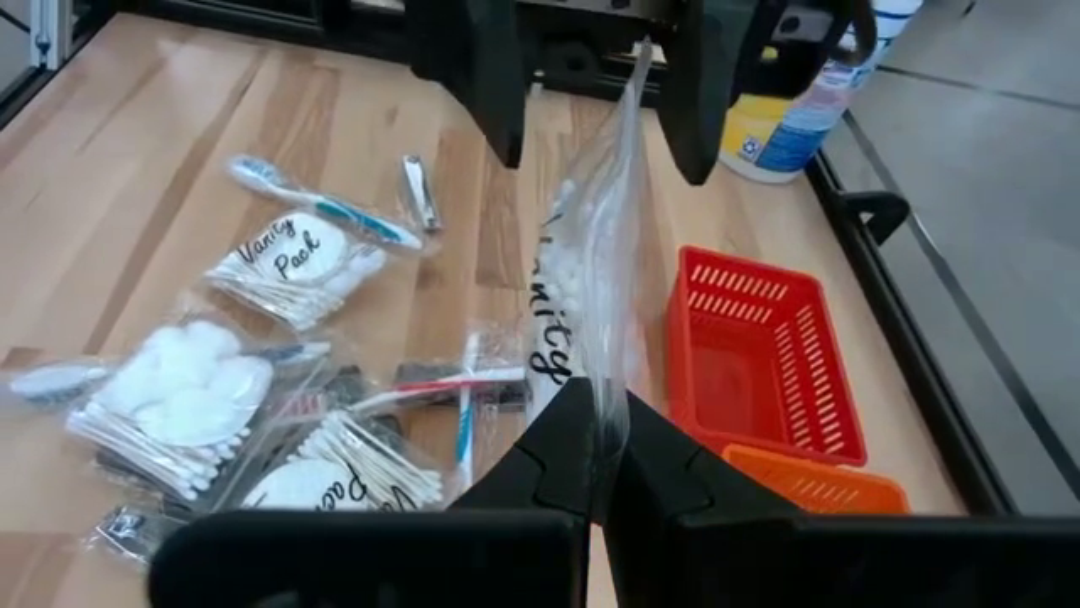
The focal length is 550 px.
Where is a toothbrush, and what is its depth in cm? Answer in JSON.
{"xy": [253, 171], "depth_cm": 42.0}
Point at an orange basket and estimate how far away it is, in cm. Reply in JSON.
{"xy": [827, 488], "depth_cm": 32.1}
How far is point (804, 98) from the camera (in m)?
0.498
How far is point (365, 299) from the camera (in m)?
0.385
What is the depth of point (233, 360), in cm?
30.0
